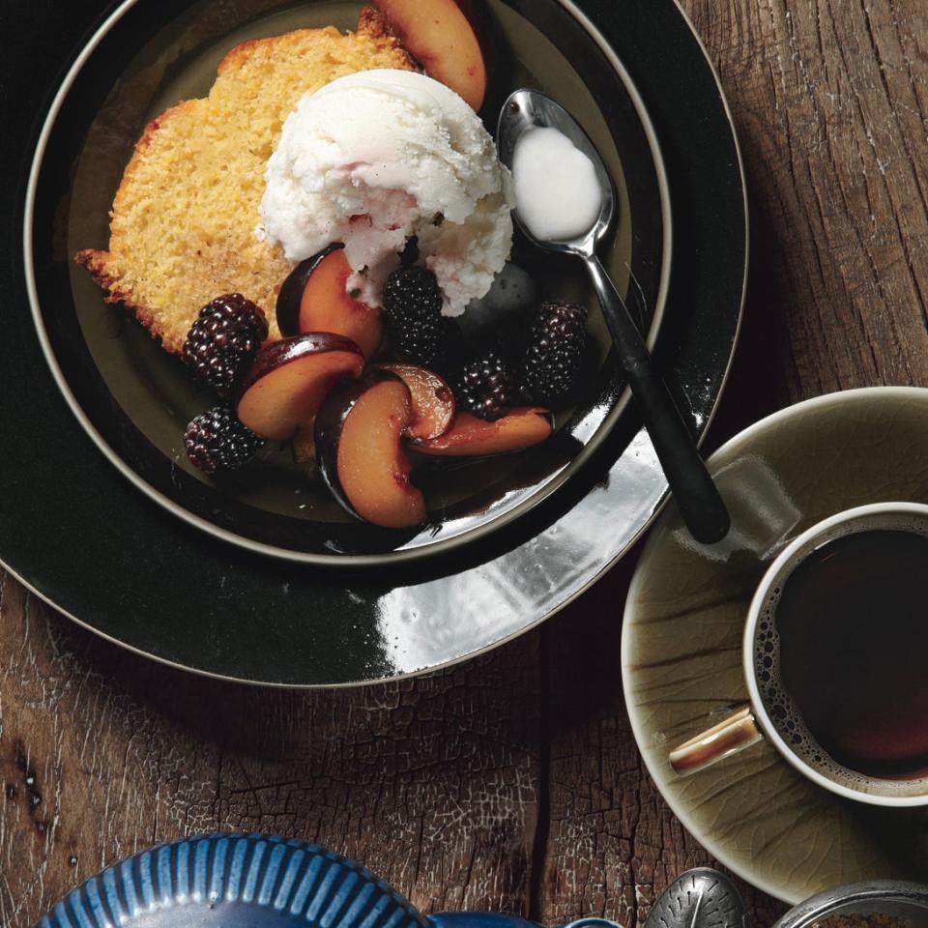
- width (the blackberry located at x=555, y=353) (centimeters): 1.6
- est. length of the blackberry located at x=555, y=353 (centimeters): 2.9
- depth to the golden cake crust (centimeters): 43.9
